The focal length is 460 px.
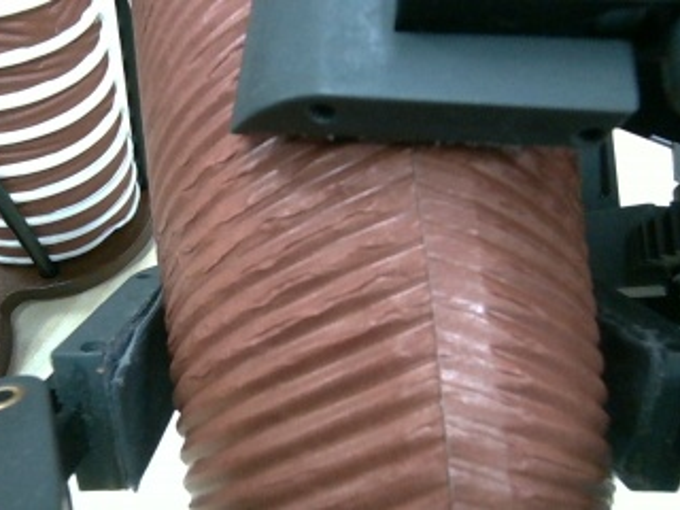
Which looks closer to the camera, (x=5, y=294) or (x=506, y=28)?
(x=506, y=28)

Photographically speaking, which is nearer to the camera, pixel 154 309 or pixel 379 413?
pixel 379 413

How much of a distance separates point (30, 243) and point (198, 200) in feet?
0.537

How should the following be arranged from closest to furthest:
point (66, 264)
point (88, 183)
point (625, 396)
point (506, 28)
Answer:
point (506, 28)
point (625, 396)
point (88, 183)
point (66, 264)

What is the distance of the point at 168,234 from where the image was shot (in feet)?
0.218

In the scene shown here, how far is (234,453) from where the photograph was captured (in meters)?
0.056

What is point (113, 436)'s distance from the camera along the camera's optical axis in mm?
65

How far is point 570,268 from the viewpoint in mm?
62

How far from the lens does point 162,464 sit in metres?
0.181

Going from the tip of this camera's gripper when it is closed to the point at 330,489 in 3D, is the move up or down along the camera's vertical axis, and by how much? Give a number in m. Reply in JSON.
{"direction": "down", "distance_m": 0.018}

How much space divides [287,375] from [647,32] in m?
0.053

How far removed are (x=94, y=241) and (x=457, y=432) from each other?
0.676 ft

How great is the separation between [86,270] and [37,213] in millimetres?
39

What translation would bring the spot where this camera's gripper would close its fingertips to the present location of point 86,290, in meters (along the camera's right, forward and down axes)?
(-0.126, 0.101, 0.009)

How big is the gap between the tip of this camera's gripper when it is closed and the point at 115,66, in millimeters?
144

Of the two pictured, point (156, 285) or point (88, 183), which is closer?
point (156, 285)

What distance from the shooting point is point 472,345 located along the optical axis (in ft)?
0.165

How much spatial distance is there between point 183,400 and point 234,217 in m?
0.029

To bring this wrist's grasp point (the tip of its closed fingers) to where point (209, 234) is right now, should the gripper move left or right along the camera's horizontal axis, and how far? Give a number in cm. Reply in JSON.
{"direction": "left", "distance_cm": 2.1}

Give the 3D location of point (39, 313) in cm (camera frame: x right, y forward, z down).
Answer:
(-13.9, 20.5, 2.7)

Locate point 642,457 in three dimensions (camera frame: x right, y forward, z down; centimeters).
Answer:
(4.5, 7.0, 3.0)

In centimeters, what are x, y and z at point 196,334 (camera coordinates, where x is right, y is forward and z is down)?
(-2.0, 6.2, 1.1)

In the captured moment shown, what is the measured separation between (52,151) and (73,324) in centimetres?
8.3

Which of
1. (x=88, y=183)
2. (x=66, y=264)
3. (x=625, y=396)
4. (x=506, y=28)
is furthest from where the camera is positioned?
(x=66, y=264)

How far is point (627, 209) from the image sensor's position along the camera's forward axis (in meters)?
0.106

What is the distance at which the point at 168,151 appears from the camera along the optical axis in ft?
0.211

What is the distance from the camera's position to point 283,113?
5.2 centimetres
